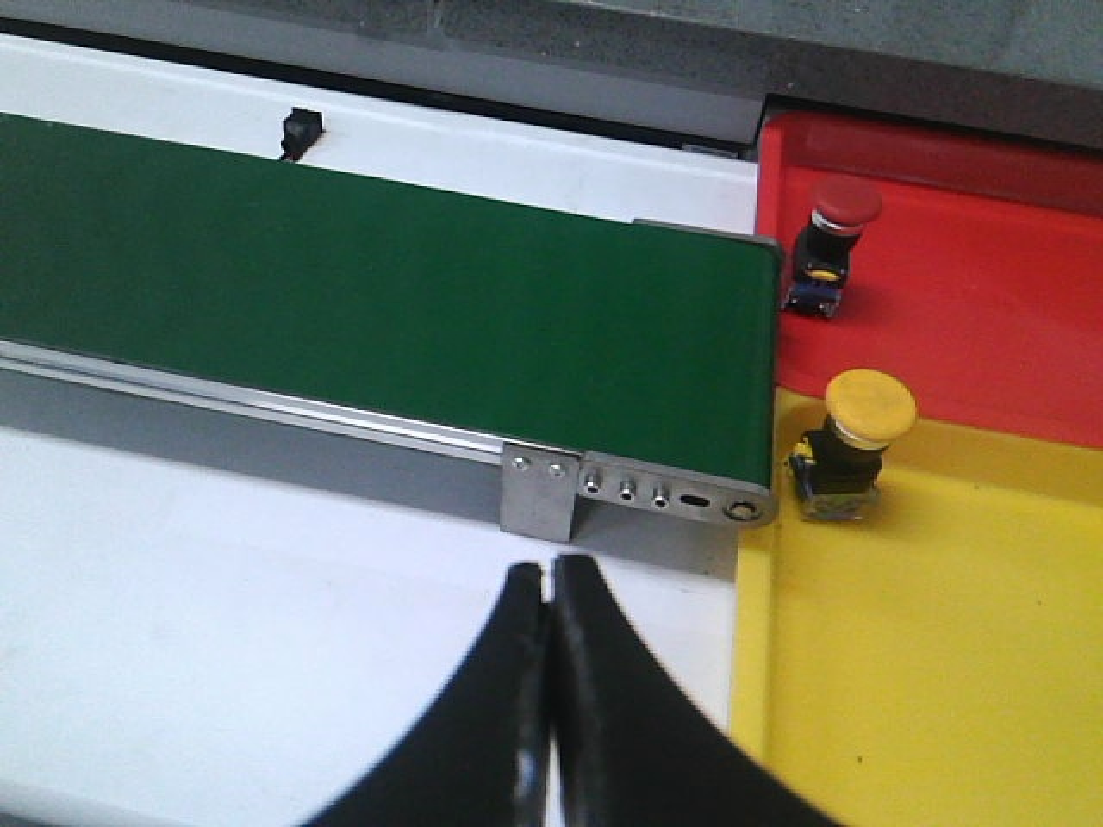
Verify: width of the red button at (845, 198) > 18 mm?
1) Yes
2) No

1)

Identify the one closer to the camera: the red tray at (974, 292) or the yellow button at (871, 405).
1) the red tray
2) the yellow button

2)

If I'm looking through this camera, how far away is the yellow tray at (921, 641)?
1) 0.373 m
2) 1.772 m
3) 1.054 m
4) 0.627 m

1)

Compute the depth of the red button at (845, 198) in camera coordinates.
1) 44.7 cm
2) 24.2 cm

1)

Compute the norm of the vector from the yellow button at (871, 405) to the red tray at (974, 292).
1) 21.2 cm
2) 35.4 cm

1)

